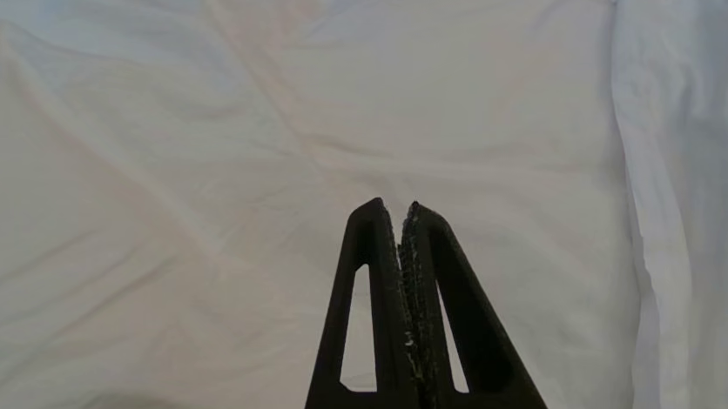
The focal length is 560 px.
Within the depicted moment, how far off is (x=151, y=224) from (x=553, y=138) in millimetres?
302

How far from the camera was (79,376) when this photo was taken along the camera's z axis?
0.339m

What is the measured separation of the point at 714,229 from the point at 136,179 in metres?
0.419

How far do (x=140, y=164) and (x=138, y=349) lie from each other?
0.162 m

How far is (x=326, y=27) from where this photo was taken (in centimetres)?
49.3

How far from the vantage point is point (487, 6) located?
1.696 feet

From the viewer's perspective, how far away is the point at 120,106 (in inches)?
17.92

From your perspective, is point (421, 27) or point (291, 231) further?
point (421, 27)

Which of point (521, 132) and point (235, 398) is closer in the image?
point (235, 398)

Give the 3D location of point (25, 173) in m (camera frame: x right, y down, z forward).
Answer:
(-0.276, -0.025, 0.452)

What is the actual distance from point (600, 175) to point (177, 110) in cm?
32.5

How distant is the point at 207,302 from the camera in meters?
0.367

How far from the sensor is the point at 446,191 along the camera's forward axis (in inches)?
16.38

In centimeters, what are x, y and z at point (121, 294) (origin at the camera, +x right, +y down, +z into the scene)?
(-16.4, 6.1, 37.0)

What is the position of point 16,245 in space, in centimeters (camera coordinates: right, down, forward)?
(-25.2, 3.0, 39.8)

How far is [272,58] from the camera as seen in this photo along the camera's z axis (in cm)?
46.6

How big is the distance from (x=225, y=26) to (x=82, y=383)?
0.984ft

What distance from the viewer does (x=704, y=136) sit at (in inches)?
15.23

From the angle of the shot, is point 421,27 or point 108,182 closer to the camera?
point 108,182

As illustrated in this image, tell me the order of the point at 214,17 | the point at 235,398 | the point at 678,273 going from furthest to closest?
1. the point at 214,17
2. the point at 678,273
3. the point at 235,398

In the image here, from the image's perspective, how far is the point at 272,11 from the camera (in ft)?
1.650

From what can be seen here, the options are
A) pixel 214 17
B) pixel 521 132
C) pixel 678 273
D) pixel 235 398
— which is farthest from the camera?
pixel 214 17

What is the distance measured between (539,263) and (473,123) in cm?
11.7
